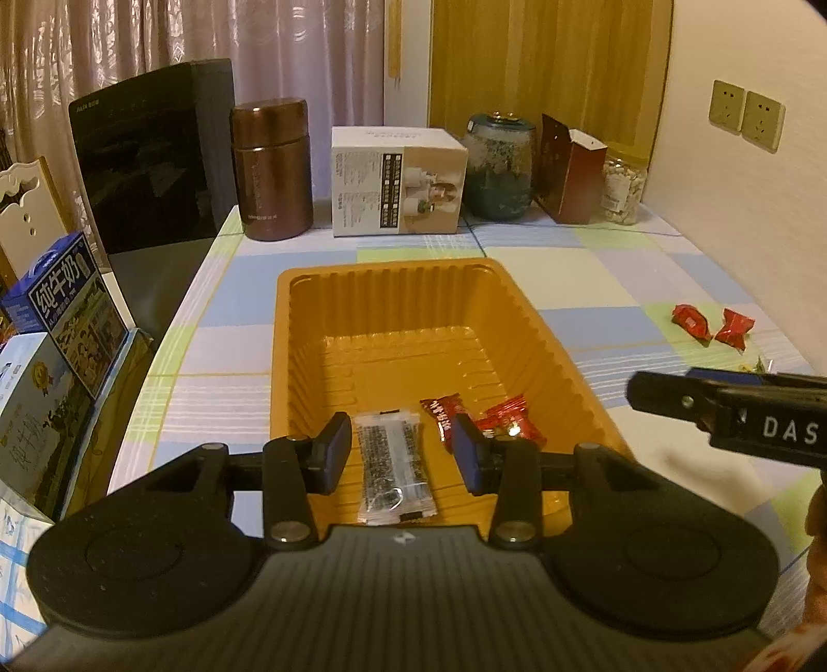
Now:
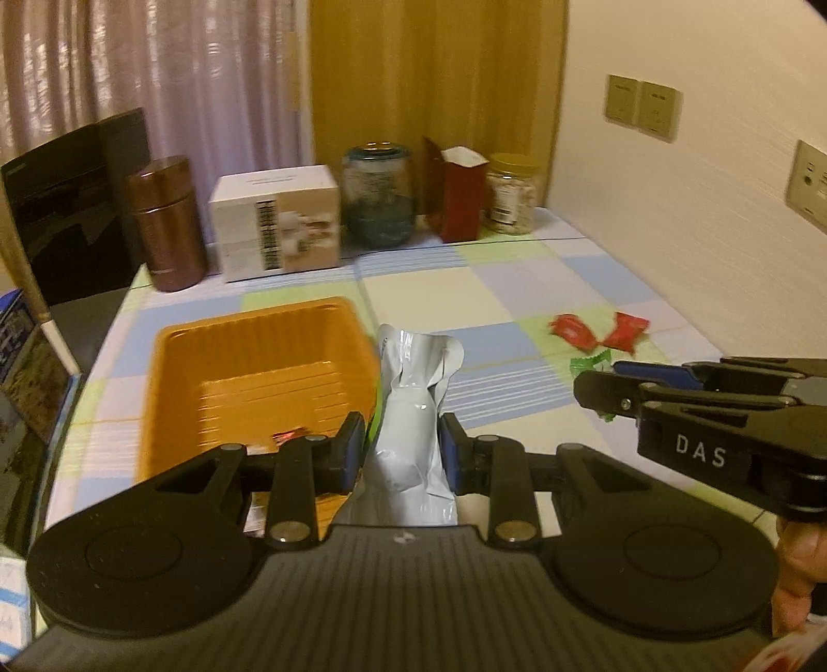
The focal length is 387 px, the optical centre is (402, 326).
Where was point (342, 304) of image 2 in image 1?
[495, 266]
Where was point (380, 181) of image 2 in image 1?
[507, 150]
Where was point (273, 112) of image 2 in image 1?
[357, 82]
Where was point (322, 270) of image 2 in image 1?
[440, 235]
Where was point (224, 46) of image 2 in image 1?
[309, 11]
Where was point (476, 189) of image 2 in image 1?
[595, 173]
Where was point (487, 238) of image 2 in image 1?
[597, 223]
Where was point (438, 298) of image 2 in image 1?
[565, 275]
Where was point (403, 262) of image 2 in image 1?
[523, 236]
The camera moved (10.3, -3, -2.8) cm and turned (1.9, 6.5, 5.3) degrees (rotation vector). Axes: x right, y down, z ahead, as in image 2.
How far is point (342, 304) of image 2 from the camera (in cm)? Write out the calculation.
Same point in image 1: (495, 266)
Lens distortion: small
With the camera's turn undone = (495, 266) rotated by (-1.9, -6.5, -5.3) degrees = (444, 274)
Shift in x = 444 - 342 = 102 px
Pixels from centre = 444 - 402 = 42 px
Depth = (focal length * move right - pixels from centre * move ahead) / shift = (387 * 10.3 - 42 * (-2.8)) / 102 = (3986.1 - (-117.6)) / 102 = 4103.7 / 102 = 40.2 cm
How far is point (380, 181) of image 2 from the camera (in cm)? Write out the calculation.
Same point in image 1: (507, 150)
Lens distortion: too large to triangulate
Depth ≈ 56.0 cm
